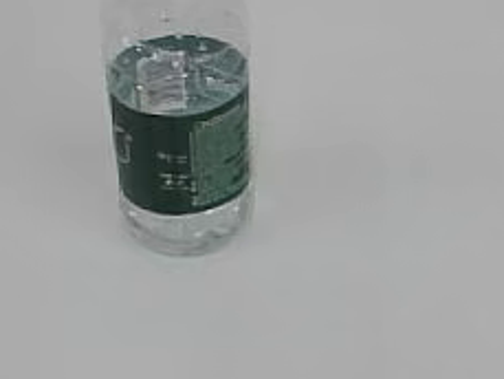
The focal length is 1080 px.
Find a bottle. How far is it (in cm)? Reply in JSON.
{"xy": [172, 7], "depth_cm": 43.4}
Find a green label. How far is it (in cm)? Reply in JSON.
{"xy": [181, 164], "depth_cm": 46.3}
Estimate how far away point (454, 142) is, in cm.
57.4
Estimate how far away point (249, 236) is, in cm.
51.2
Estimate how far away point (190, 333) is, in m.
0.466
